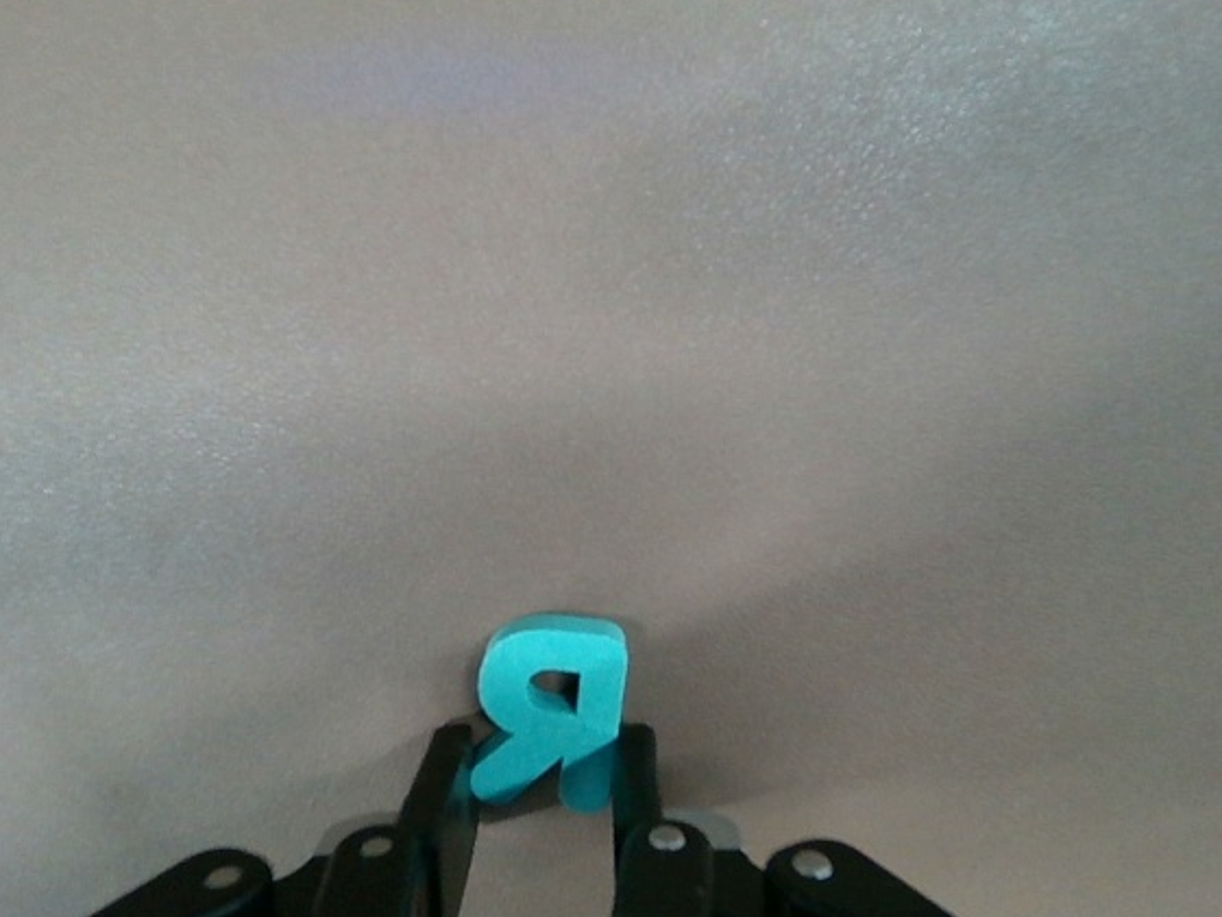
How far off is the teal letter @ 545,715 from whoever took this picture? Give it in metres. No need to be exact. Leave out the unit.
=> 0.14
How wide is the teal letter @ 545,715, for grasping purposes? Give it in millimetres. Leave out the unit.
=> 24
